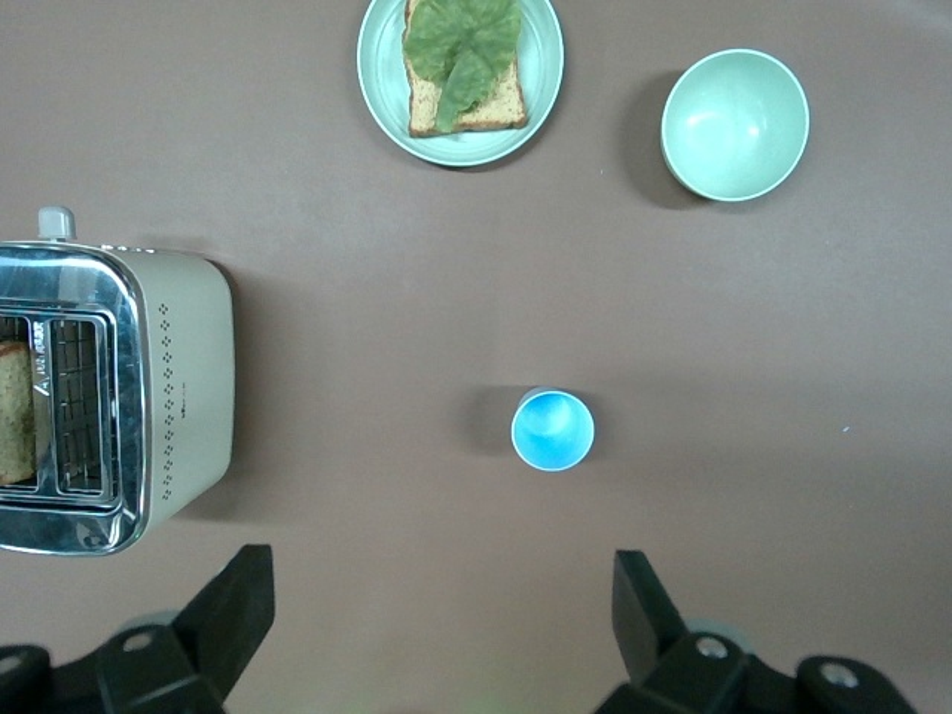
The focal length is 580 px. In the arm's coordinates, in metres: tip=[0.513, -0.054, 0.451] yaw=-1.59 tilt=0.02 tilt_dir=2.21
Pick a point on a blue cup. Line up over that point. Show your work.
Blue cup: pixel (554, 424)
Spot straight below the gripper: (478, 378)
Offset right in the picture ≈ 0.078 m
Offset up in the picture ≈ -0.048 m
Picture right, in the arm's axes = (cos(yaw), sin(yaw)) = (cos(-1.59), sin(-1.59)) = (-0.019, -1.000)
Picture up, in the arm's axes = (-sin(yaw), cos(yaw)) = (1.000, -0.019)
Move = offset right * picture right + offset up * picture up = 0.078 * (-0.019, -1.000) + (-0.048) * (1.000, -0.019) = (-0.049, -0.077) m
New position = tip + move = (0.513, -0.054) + (-0.049, -0.077) = (0.464, -0.131) m
Length of the move = sqrt((-0.049)^2 + (-0.077)^2) = 0.091 m
Already lined up (within 0.02 m)? 0.091 >= 0.02, so no
